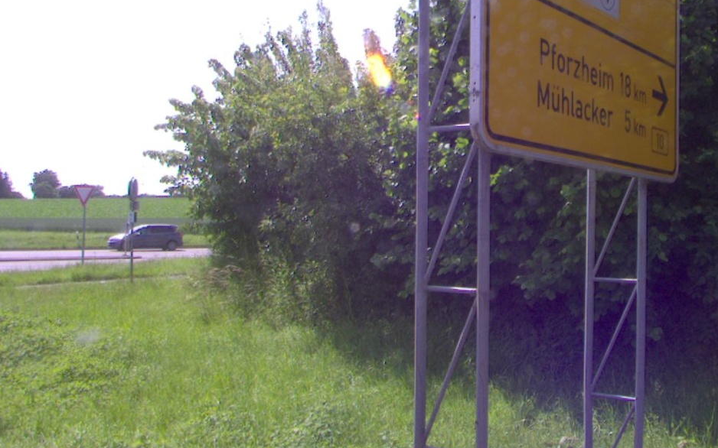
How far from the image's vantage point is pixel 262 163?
1450 centimetres

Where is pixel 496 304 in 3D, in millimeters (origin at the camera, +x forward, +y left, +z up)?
(9638, -1799, -1016)

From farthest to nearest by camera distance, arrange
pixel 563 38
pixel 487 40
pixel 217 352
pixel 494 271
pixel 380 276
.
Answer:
pixel 380 276 → pixel 217 352 → pixel 494 271 → pixel 563 38 → pixel 487 40

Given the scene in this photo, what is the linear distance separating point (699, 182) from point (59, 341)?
8.53 metres

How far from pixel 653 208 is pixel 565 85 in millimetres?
4105

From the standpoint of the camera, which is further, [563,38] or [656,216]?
[656,216]

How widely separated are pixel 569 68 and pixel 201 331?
820cm

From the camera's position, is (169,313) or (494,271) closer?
(494,271)

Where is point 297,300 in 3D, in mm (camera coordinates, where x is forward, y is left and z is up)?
(12176, 945, -1161)

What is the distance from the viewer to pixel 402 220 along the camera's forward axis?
1084 cm

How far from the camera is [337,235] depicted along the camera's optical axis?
10.9 metres

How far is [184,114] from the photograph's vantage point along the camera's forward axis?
16484 millimetres

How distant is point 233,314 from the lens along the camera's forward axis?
12138mm

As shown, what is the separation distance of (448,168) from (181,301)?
8.28 metres

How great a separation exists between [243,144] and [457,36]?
37.8 feet

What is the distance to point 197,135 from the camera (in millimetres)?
14978

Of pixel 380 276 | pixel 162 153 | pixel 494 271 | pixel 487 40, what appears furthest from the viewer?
pixel 162 153

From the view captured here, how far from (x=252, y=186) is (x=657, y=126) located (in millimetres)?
10551

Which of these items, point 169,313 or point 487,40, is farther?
point 169,313

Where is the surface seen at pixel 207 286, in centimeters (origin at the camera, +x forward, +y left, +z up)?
(1491, 283, -114)

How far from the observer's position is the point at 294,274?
13382 millimetres

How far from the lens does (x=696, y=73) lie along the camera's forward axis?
23.7ft

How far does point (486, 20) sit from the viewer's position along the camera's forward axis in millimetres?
3361
